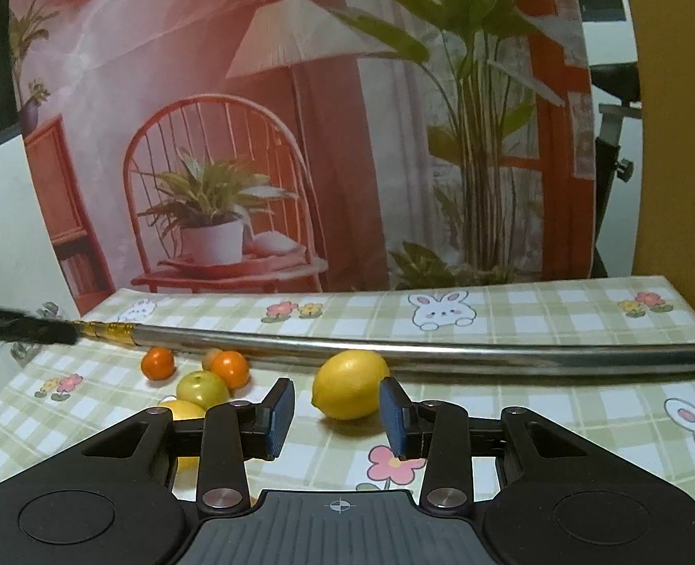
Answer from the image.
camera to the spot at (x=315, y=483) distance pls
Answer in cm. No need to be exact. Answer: 25
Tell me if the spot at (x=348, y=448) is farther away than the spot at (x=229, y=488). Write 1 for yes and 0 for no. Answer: 1
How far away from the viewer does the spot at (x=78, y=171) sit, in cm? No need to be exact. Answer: 70
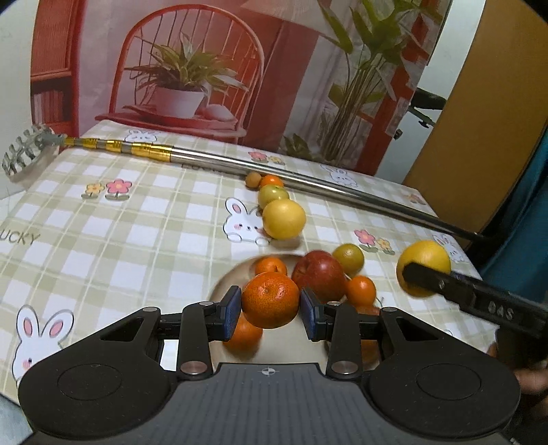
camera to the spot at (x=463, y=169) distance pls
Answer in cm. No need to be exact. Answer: 57
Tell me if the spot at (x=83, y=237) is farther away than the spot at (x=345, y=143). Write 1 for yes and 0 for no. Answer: 0
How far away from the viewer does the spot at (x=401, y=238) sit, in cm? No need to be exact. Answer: 46
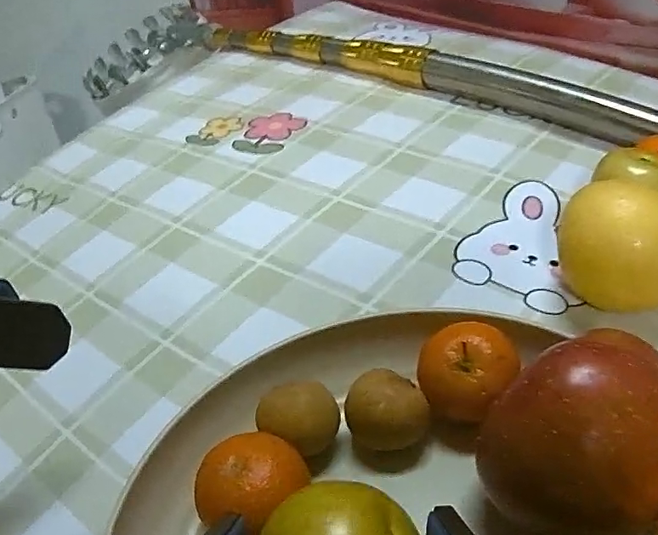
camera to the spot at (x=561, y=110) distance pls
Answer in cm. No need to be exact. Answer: 38
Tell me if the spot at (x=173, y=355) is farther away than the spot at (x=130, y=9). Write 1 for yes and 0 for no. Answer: 0
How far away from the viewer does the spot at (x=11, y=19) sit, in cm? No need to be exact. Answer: 128
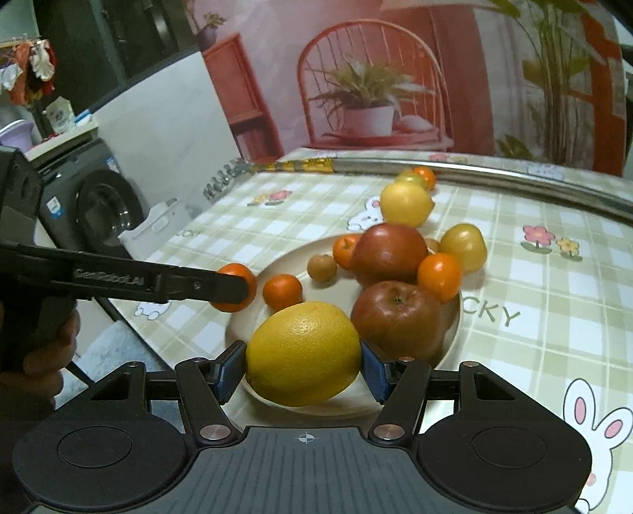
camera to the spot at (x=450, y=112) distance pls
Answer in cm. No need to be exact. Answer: 59
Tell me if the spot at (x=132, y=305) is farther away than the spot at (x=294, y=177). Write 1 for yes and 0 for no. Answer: 0
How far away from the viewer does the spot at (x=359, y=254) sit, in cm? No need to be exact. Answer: 25
